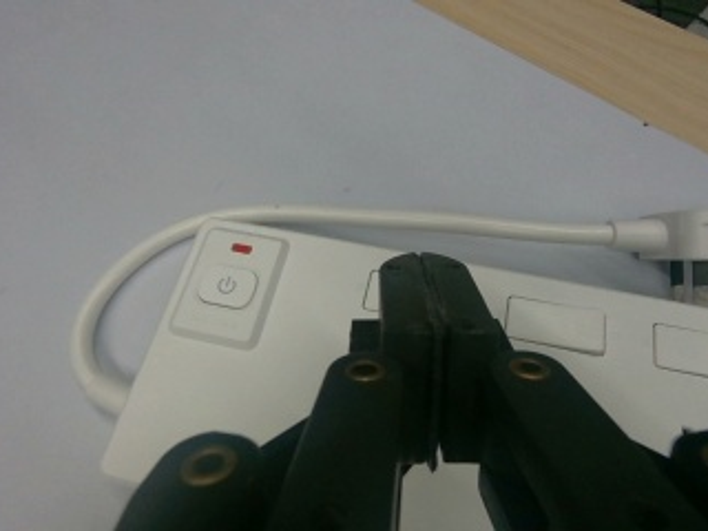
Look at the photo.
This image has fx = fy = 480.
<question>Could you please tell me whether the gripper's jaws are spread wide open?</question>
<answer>No, the gripper's jaws are closed together.</answer>
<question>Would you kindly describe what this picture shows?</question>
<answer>A dark robotic gripper with its jaws closed is positioned over a white power strip with a power button, a red indicator and a white cord, all on a pale surface with a strip of light wood-like material in the top right corner.</answer>
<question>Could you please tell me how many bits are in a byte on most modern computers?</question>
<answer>Eight bits</answer>
<question>what is distance of the white plastic power strip seen at <618, 366> to the camera
Give it in millimeters.</question>
<answer>Around 136 millimeters.</answer>
